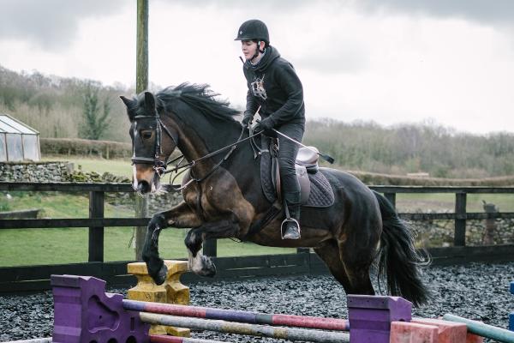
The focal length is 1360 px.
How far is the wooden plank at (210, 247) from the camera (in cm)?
1746.5
